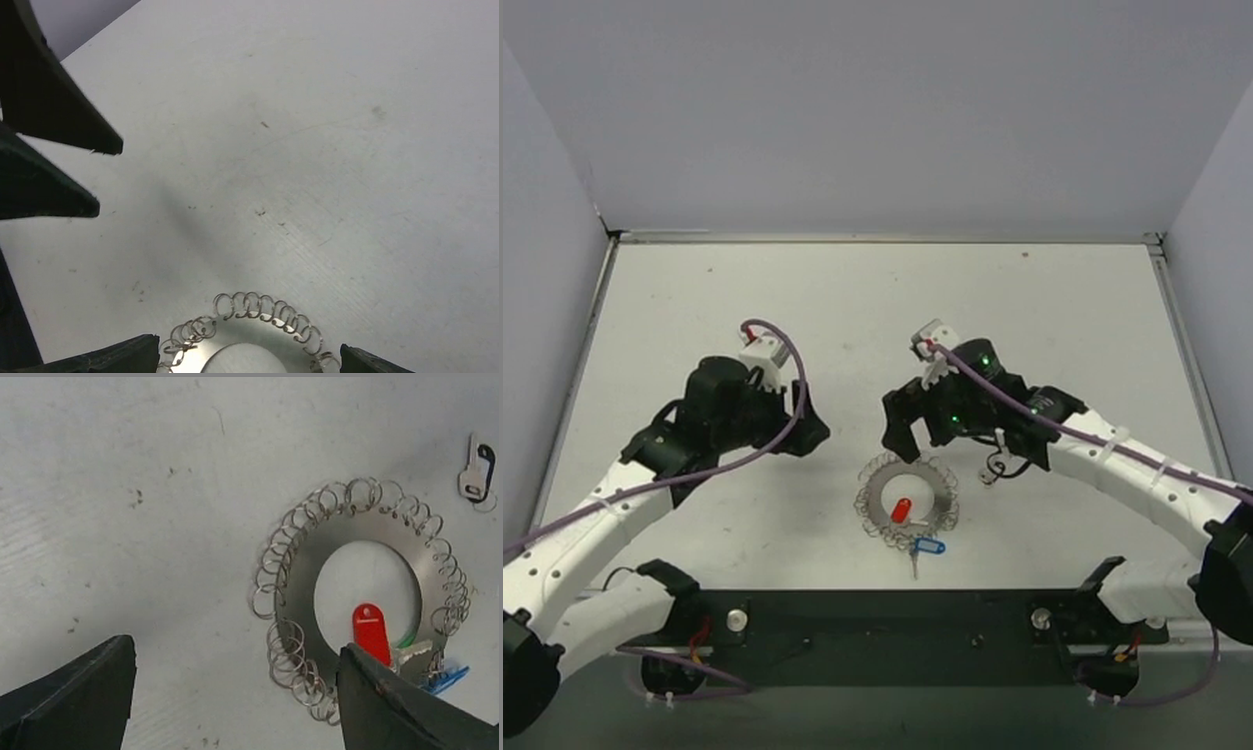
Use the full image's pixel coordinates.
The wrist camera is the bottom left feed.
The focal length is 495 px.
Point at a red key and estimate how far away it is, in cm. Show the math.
Position in the image: (369, 629)
Edges: (353, 639), (386, 633)
Apparent span = √((386 - 353)² + (639 - 633)²) = 34 px
Real span ≈ 2.3 cm
Distance = focal length × real span / apparent span = 495 × 2.3 / 34 = 33.5 cm
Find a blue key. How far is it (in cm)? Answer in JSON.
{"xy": [451, 677], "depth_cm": 35.6}
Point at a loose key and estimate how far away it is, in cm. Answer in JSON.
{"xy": [475, 473], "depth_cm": 38.0}
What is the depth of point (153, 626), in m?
0.28
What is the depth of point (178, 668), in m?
0.29
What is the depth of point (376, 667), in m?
0.12
